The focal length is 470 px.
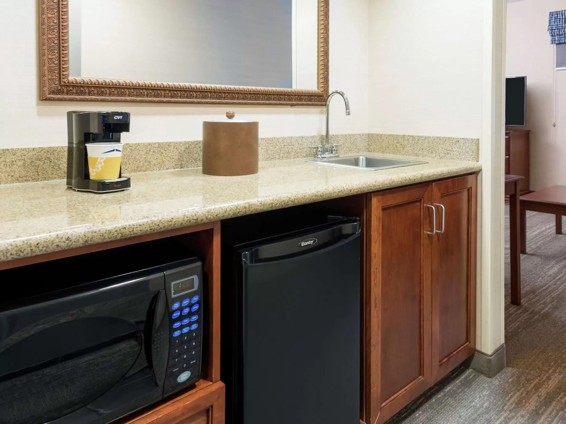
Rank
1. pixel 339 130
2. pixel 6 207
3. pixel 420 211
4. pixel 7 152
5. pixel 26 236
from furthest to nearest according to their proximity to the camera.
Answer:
pixel 339 130 → pixel 420 211 → pixel 7 152 → pixel 6 207 → pixel 26 236

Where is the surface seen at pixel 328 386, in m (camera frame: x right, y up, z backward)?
(0.13, -0.49, -1.33)

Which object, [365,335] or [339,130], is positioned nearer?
[365,335]

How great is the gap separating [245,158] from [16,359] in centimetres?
93

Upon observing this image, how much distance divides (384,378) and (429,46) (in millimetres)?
1368

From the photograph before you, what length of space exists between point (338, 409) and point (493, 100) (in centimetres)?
128

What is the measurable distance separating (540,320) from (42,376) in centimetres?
242

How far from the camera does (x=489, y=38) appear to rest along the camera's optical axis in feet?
5.75

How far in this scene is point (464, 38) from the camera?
185 cm

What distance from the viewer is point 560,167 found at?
18.5 feet

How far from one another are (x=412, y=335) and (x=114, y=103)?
1.27m

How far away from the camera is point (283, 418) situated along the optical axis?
122cm

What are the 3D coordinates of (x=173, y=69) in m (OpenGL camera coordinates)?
(-0.38, 0.49, -1.63)

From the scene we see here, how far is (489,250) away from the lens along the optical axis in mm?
1884

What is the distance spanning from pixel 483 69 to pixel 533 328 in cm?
136

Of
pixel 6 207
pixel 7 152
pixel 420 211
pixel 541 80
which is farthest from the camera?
pixel 541 80

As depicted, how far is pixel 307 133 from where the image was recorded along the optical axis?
6.82 ft

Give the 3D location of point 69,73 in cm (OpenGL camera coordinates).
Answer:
(-63, 41, -139)

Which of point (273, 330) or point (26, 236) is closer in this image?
point (26, 236)

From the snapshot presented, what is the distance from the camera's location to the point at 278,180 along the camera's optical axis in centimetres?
143

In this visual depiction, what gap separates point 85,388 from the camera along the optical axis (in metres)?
0.88

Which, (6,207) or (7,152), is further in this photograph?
(7,152)

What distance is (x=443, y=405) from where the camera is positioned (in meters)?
1.74
